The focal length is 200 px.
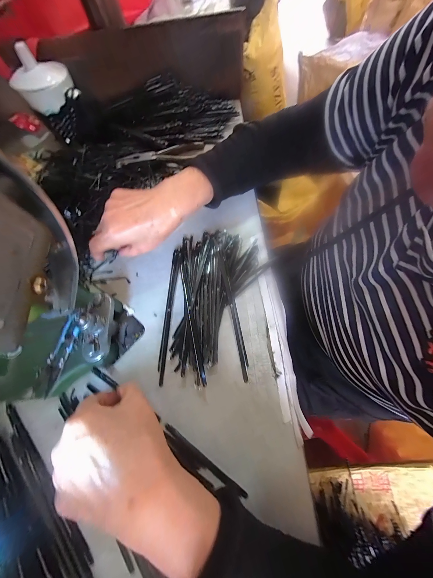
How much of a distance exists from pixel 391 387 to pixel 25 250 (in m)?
0.299

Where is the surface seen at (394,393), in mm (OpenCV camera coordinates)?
(154, 90, 175)

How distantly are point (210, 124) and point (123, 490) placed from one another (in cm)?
52.4

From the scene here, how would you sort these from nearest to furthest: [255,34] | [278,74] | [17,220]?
1. [17,220]
2. [255,34]
3. [278,74]

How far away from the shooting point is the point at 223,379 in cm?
24.1

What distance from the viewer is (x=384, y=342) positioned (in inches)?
7.38

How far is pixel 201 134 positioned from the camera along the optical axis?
0.386m

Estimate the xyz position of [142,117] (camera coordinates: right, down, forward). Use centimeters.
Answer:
(-14.2, -32.9, 38.8)

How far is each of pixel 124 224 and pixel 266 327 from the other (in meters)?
0.213

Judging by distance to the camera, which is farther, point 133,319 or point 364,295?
point 133,319

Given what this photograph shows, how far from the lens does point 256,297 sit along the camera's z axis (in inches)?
10.88

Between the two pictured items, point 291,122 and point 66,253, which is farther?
point 291,122

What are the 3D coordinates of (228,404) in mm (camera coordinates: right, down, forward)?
(14, 132, 231)

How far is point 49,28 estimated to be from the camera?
0.418 m

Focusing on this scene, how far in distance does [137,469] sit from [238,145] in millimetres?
362

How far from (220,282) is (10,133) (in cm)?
57.3

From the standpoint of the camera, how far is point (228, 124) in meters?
0.407

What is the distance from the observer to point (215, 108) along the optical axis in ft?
1.311

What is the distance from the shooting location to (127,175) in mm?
355

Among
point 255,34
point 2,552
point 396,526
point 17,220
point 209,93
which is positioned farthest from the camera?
point 255,34

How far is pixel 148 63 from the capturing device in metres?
0.377

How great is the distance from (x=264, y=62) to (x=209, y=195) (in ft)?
4.452

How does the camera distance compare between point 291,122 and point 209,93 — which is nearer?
point 291,122
